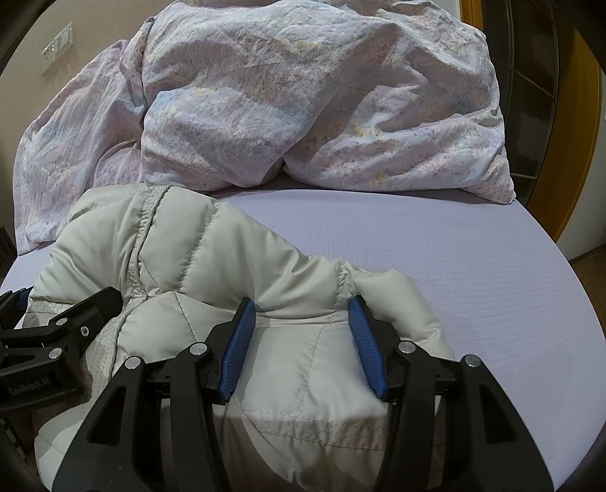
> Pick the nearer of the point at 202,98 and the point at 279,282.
The point at 279,282.
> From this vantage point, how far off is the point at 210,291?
12.5 centimeters.
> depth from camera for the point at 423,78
18.0 centimeters.
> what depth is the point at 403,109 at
20.4 centimeters.
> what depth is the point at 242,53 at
17.7 centimeters.
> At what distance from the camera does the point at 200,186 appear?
26.7 centimeters.
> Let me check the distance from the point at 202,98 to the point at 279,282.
23.5 centimeters.
